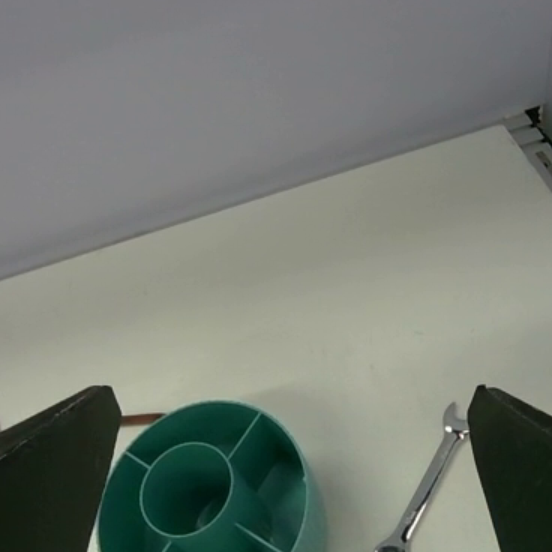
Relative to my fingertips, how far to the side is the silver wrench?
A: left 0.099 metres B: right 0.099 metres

B

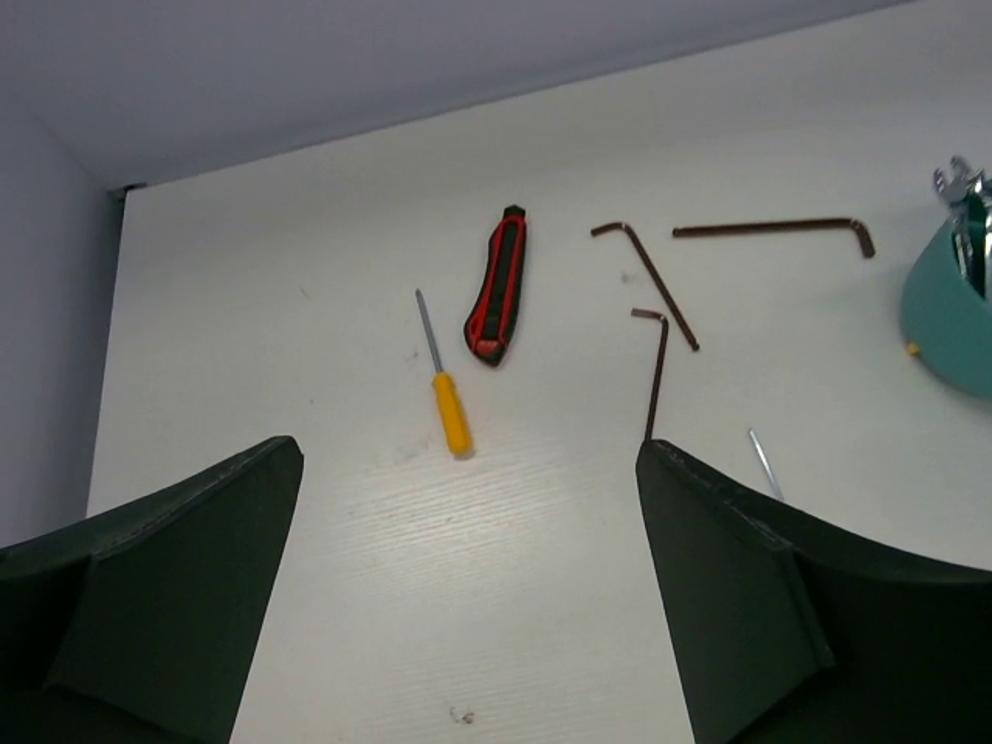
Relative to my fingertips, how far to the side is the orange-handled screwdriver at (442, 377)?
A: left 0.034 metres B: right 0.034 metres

A

